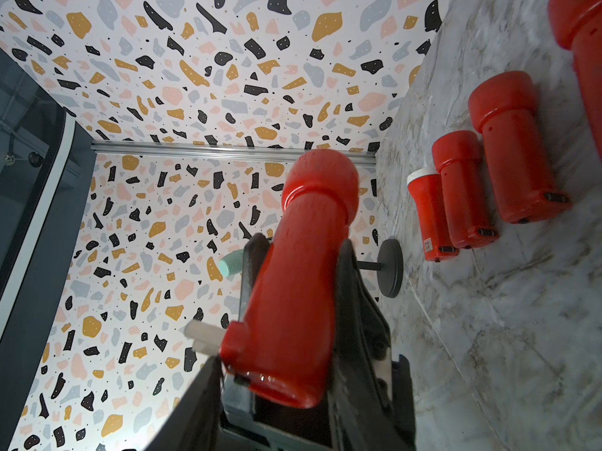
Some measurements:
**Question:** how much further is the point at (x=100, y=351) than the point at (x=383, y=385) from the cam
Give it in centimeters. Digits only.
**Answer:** 55

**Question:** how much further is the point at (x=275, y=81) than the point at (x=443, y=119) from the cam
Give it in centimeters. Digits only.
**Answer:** 18

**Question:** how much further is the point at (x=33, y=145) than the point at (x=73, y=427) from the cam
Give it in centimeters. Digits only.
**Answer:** 124

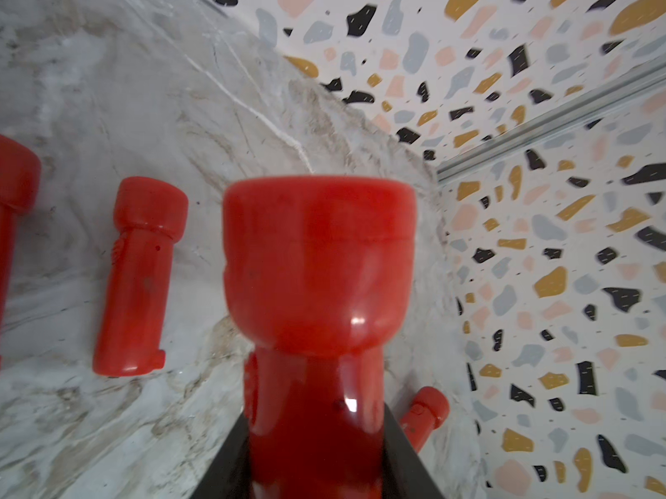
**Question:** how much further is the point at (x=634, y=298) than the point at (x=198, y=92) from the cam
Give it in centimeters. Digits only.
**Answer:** 22

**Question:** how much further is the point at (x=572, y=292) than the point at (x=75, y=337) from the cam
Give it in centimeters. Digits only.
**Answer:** 37

